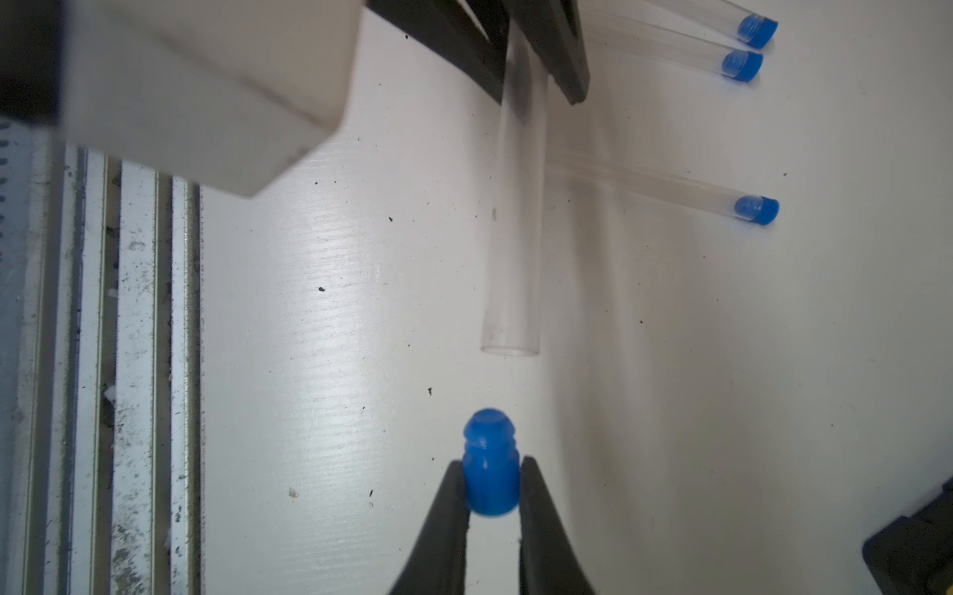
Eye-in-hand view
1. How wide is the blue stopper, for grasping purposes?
Somewhere near 1.6 cm.
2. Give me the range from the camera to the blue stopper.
8.9 cm.
